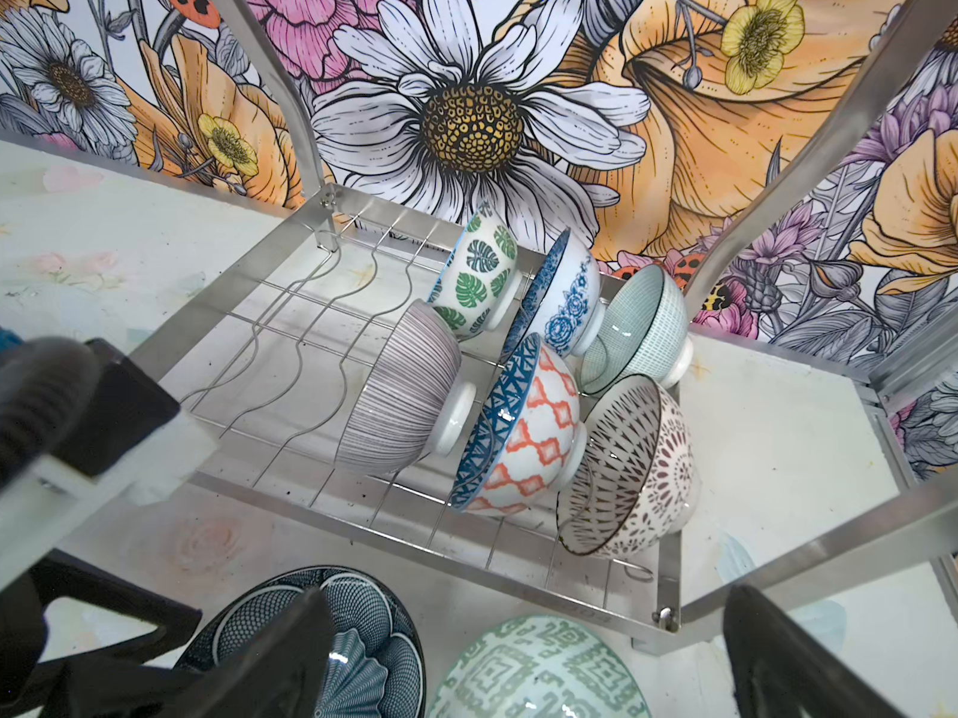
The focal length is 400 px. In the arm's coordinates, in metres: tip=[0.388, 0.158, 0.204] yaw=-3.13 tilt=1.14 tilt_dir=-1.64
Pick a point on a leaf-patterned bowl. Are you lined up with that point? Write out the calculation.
Leaf-patterned bowl: pixel (477, 282)
Where the gripper would land if lowered straight down: (475, 671)
Gap right in the image ≈ -0.019 m
Gap up in the image ≈ 0.214 m
Image right, in the arm's axes = (cos(yaw), sin(yaw)) = (cos(-3.13), sin(-3.13)) = (-1.000, -0.012)
Image up, in the arm's axes = (-sin(yaw), cos(yaw)) = (0.012, -1.000)
Move = gap right * image right + gap up * image up = -0.019 * (-1.000, -0.012) + 0.214 * (0.012, -1.000) = (0.022, -0.214) m
New position = tip + move = (0.388, 0.158) + (0.022, -0.214) = (0.410, -0.056) m
Distance to move = sqrt(0.022^2 + (-0.214)^2) = 0.215 m
Lined up (within 0.02 m)? 0.215 >= 0.02, so no
